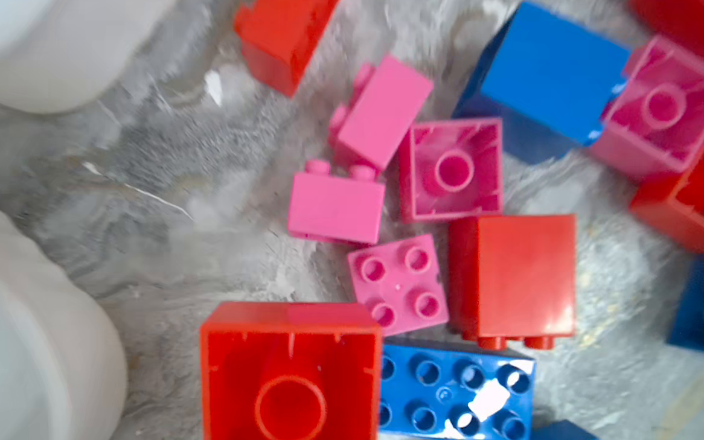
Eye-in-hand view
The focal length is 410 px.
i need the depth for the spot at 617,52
15.6 cm
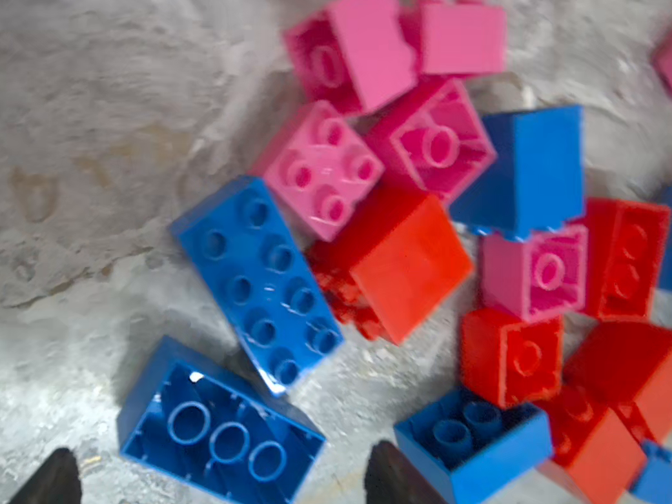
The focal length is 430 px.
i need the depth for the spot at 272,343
14.1 cm
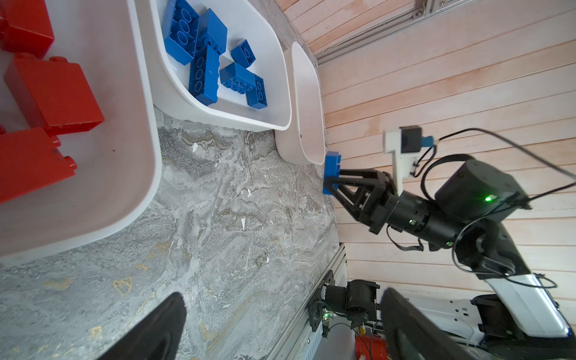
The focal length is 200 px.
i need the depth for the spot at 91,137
16.7 cm
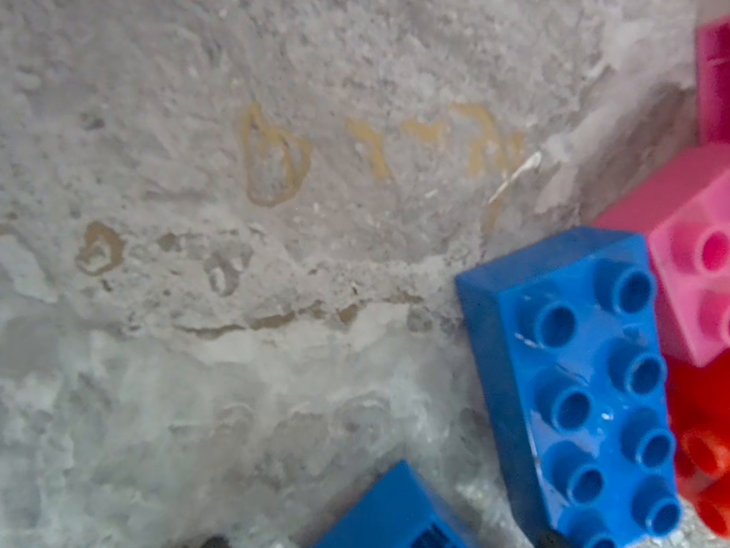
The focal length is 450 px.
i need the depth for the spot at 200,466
9.1 cm
